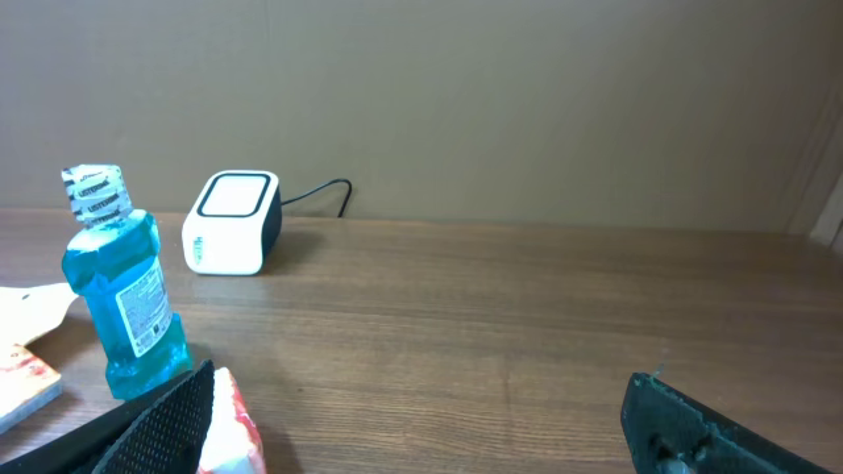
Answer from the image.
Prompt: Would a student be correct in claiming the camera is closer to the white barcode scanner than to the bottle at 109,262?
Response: No.

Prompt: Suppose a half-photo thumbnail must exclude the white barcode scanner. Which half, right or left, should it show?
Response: Right.

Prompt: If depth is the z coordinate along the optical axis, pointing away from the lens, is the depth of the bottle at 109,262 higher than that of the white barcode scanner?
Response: No.

